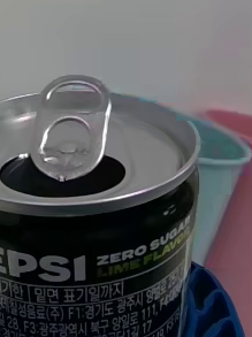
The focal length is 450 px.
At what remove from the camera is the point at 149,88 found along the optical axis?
0.464 m

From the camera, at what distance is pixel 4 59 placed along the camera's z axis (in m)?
0.375

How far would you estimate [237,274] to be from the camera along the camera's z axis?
1.488 feet

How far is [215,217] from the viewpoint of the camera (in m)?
0.357

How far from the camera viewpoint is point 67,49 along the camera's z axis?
15.79 inches

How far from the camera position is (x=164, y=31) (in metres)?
0.448

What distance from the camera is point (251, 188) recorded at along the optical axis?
0.427 m

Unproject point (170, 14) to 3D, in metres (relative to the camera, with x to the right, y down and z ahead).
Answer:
(0.045, -0.154, 0.443)

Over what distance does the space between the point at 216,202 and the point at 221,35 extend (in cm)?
22.5

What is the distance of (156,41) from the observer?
44.7 cm

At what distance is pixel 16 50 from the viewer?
37.7cm

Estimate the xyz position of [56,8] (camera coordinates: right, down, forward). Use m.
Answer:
(-0.060, -0.140, 0.380)

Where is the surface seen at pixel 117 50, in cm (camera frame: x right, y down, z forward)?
(-0.8, -11.4, 42.9)
